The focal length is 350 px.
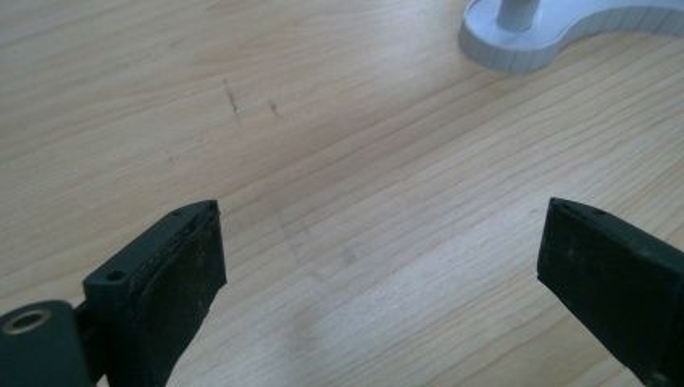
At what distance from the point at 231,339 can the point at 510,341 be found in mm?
110

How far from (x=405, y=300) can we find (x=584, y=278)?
76 mm

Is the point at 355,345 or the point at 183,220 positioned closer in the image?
the point at 183,220

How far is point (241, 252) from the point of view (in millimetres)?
161

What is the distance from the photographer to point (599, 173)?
0.165 m

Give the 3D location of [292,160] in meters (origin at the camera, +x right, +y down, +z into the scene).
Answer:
(-0.026, -0.017, 0.184)

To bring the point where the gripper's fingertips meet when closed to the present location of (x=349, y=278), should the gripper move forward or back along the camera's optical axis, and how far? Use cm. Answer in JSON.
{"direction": "forward", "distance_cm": 3.8}

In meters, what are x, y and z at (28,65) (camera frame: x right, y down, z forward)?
(-0.220, -0.090, 0.243)

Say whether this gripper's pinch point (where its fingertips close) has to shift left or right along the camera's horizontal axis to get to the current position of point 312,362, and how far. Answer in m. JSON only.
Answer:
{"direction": "left", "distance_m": 0.021}

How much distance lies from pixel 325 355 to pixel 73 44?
0.279 metres

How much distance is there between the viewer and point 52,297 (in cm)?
15.9

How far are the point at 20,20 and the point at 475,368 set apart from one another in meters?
0.389

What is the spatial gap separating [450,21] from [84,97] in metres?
0.242

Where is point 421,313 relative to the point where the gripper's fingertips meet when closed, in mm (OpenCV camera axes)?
(23, 41, 28)

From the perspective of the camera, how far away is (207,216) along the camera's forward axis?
8.5cm

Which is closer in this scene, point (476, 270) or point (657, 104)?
point (476, 270)

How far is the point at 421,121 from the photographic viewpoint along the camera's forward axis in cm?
19.0

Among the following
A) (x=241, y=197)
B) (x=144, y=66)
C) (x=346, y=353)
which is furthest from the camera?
(x=144, y=66)

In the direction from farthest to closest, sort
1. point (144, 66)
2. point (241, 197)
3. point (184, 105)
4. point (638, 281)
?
1. point (144, 66)
2. point (184, 105)
3. point (241, 197)
4. point (638, 281)

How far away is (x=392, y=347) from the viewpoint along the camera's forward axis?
0.136 metres

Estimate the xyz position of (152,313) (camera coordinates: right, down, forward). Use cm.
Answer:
(-3.5, 2.2, 6.3)

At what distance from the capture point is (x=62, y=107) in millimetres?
220

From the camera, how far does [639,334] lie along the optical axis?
0.067 m

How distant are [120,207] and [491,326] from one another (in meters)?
0.183

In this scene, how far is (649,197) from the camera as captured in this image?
157mm

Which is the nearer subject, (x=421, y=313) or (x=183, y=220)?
(x=183, y=220)

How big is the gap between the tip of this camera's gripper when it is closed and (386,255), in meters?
0.047
